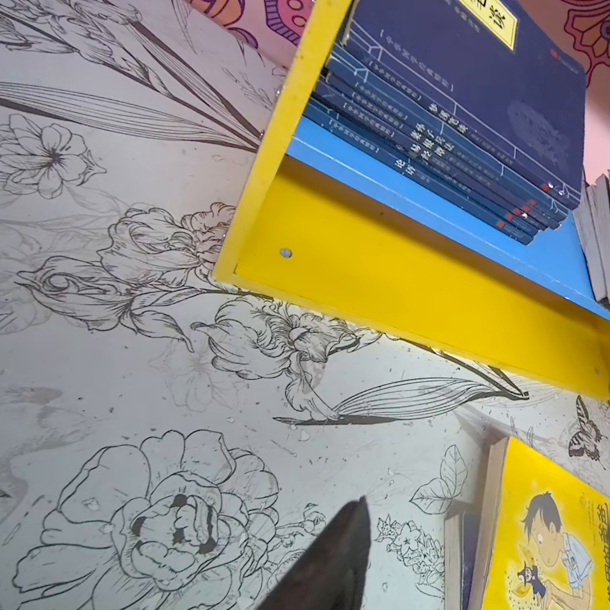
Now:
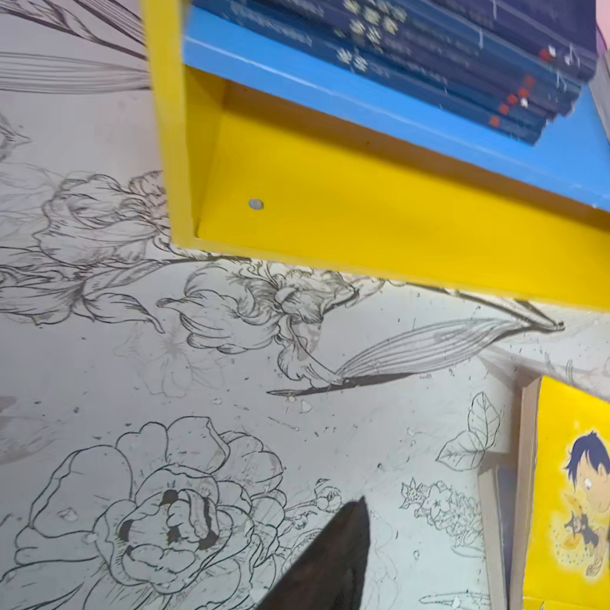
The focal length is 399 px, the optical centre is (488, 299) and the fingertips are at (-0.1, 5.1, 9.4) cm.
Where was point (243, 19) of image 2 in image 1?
[334, 128]
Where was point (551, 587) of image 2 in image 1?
out of view
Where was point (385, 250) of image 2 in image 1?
[388, 308]
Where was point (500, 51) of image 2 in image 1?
[514, 179]
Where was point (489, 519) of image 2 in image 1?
[452, 561]
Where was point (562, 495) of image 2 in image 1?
[517, 546]
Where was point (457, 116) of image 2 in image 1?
[472, 216]
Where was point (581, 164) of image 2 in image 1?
[560, 264]
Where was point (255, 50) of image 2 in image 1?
[338, 151]
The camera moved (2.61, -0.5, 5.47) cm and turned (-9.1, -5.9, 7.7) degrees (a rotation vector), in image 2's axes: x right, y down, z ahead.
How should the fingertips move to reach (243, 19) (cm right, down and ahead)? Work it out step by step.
Match in image 1: (334, 128)
Lens distortion: small
With the camera's turn undone = (334, 128) rotated by (9.1, 5.9, -7.7) degrees = (343, 77)
Shift in x = 343 - 243 = 100 px
Pixels from centre = 343 - 488 = -145 px
Depth = (focal length * move right - pixels from centre * move ahead) / shift = (399 * 2.61 - (-145) * 5.47) / 100 = (1041.39 - (-793.15)) / 100 = 1834.54 / 100 = 18.3 cm
Right of the camera ≈ -11.2 cm
Down from the camera ≈ -12.1 cm
Offset = (right, down, depth) - fingertips = (-11.2, -12.1, 18.3) - (-0.1, 5.1, 9.4) = (-11.1, -17.2, 8.9) cm
Between the fingers? no
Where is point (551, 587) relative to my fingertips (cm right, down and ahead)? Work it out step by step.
Match in image 1: out of view, so can't triangulate
Estimated depth ≈ 25.1 cm
Right of the camera ≈ 4.1 cm
Down from the camera ≈ 17.0 cm
Offset = (right, down, depth) - fingertips = (4.1, 17.0, 25.1) - (-0.1, 5.1, 9.4) = (4.2, 11.9, 15.7) cm
Between the fingers? no
